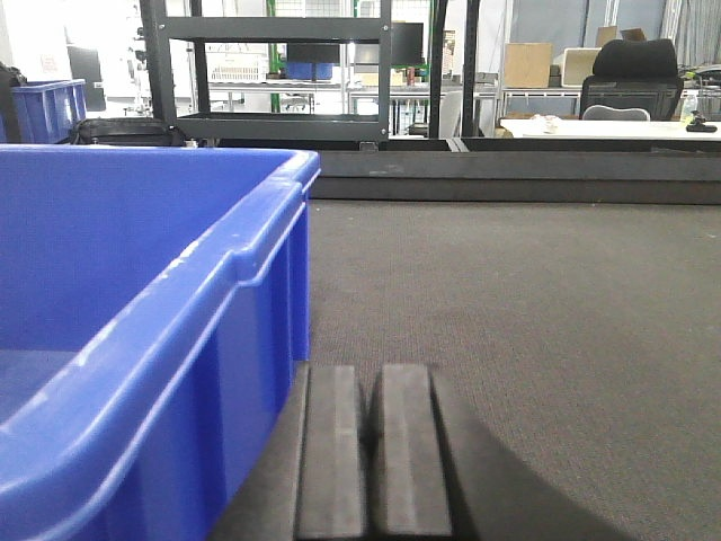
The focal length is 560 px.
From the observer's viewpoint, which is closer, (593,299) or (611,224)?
(593,299)

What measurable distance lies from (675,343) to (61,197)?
52.5 cm

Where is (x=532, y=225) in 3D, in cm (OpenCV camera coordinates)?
(26.5, -3.9, 83.9)

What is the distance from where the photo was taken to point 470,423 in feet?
0.30

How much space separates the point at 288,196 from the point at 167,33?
1.52 m

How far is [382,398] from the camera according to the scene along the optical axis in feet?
0.31

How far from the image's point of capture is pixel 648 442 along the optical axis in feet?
1.20

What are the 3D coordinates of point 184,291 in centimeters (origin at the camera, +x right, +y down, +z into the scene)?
(-5.3, 1.2, 17.2)

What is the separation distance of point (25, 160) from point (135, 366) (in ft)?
1.17

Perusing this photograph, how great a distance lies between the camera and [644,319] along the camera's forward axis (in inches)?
21.21

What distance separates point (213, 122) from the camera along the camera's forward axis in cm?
166.4

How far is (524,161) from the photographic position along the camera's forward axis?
3.125ft

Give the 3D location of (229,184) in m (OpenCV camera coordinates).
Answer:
(-0.095, -0.050, 0.417)

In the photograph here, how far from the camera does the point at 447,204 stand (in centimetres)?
96.2

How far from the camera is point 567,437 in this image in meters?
0.37

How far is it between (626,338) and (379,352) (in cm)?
22.5

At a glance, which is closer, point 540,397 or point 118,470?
point 118,470

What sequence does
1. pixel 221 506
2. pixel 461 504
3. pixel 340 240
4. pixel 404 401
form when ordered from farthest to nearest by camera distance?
pixel 340 240, pixel 221 506, pixel 404 401, pixel 461 504

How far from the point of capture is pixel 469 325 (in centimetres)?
53.0

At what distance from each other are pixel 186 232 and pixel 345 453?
0.37m

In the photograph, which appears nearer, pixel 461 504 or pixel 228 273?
pixel 461 504

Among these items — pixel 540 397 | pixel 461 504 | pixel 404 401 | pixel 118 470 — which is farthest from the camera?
pixel 540 397

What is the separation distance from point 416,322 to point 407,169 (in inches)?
19.05
